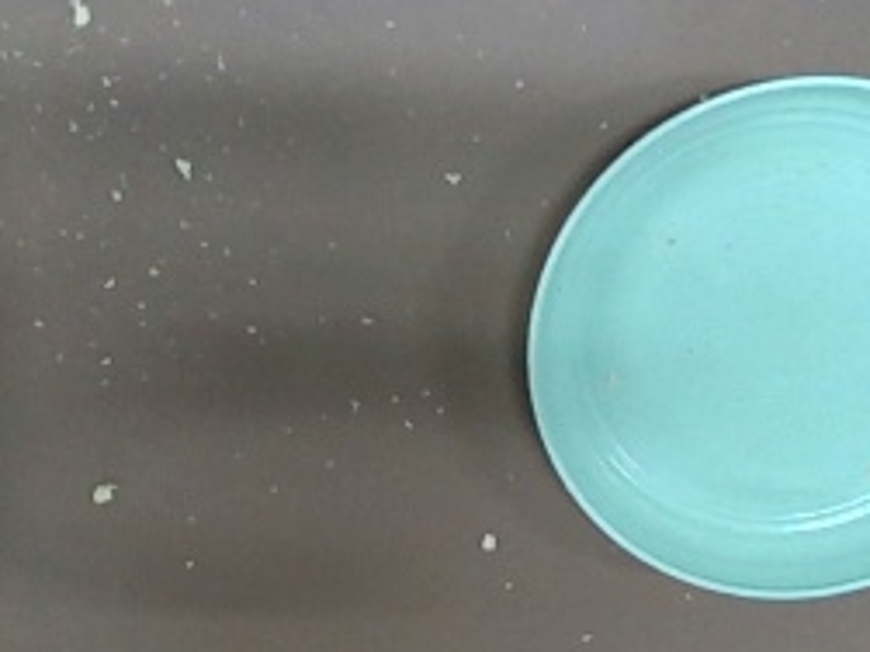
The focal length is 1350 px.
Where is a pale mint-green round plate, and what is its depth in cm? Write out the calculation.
Position in the image: (802, 320)
Edges: (802, 81), (802, 594)
Size in pixels = 594 - 81 = 513 px
True size ≈ 19.9 cm
Distance = focal length · true size / size in pixels = 1350 · 19.9 / 513 = 52.4 cm
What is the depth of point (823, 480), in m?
0.518
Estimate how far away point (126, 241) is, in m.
0.499
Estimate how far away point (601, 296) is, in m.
0.497
